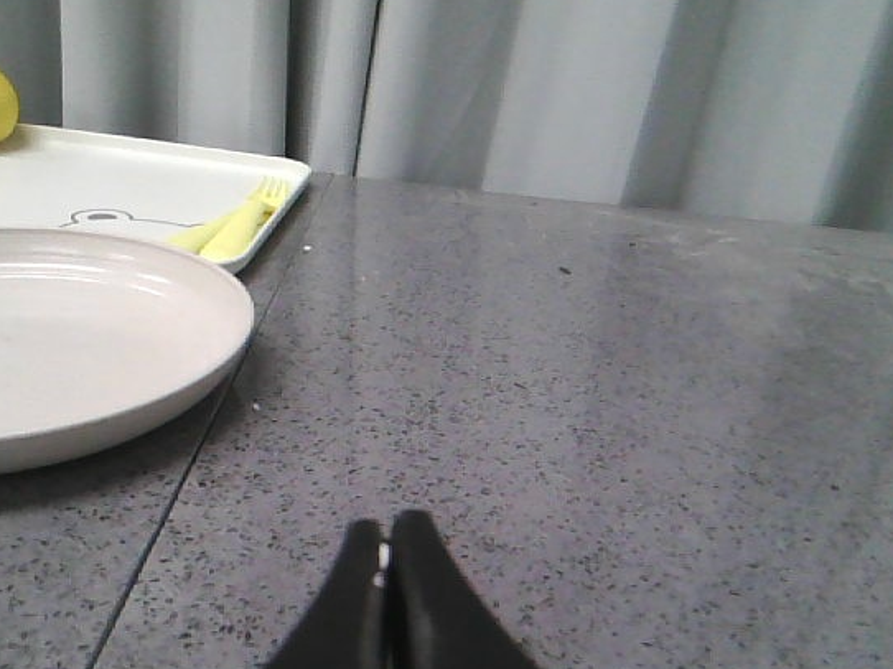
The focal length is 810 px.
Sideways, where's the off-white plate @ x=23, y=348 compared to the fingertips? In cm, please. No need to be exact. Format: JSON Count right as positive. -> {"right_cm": -15}
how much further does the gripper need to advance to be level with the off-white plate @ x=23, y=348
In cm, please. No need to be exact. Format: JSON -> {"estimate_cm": 22}
